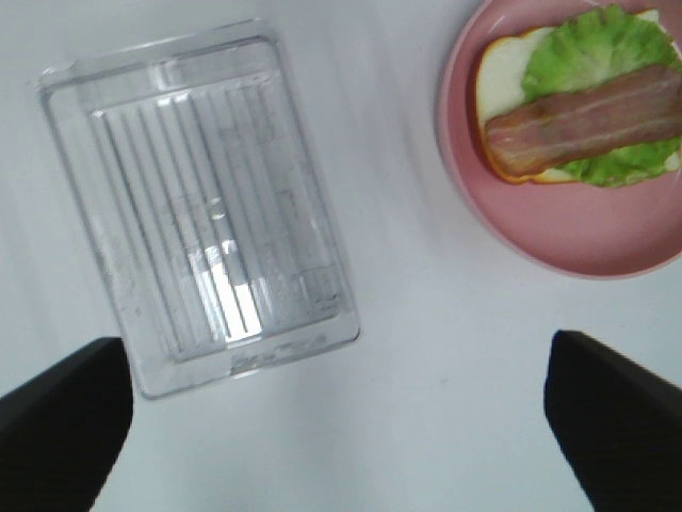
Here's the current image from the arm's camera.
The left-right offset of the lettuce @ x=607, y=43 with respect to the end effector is 6.9 inches right.
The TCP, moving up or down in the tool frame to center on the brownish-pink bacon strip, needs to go 0.6 inches up.
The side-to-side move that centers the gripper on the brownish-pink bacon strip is 5.6 inches right.
